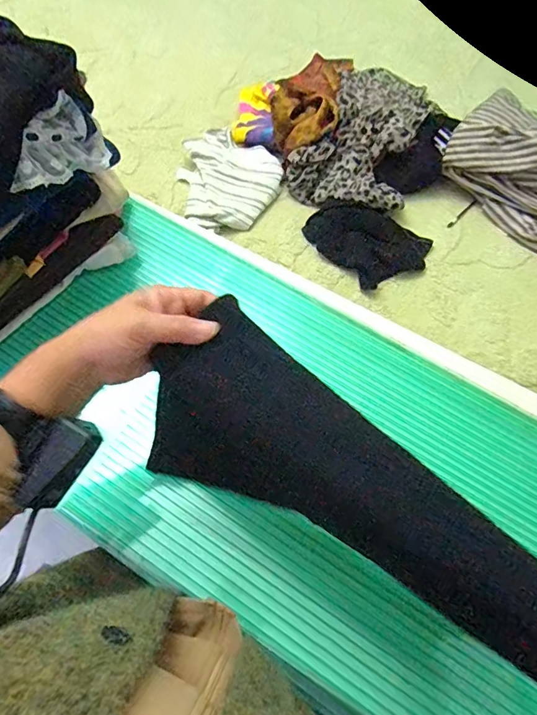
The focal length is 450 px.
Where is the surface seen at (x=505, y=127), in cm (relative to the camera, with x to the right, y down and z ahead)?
(39.1, -37.8, 73.4)

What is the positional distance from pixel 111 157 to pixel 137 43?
63.0 cm

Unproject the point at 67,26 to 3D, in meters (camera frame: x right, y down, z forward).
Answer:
(-0.429, -0.707, 0.951)

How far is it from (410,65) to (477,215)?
44.0 centimetres

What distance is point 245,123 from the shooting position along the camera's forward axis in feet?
2.702

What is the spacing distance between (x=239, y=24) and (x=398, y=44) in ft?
1.204

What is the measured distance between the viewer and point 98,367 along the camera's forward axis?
343 millimetres

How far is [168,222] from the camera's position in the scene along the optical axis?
67.3cm

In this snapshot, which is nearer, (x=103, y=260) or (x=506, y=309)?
(x=103, y=260)

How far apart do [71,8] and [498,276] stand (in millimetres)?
1068

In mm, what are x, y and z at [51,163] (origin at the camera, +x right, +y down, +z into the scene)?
(-224, -200, 460)

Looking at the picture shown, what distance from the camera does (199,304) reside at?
1.210ft

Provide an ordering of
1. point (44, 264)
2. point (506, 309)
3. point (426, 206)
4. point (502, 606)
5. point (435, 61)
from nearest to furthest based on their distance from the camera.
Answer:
1. point (502, 606)
2. point (44, 264)
3. point (506, 309)
4. point (426, 206)
5. point (435, 61)

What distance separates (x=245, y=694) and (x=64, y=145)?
0.510 metres

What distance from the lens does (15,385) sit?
13.29 inches

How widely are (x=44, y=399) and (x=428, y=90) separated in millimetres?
983

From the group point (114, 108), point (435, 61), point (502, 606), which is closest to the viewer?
point (502, 606)

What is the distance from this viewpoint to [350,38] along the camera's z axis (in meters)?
1.034

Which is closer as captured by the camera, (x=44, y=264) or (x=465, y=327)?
(x=44, y=264)

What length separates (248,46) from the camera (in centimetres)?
99.4

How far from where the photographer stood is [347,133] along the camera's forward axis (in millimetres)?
770

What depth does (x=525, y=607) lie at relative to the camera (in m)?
0.396

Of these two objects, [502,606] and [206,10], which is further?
[206,10]
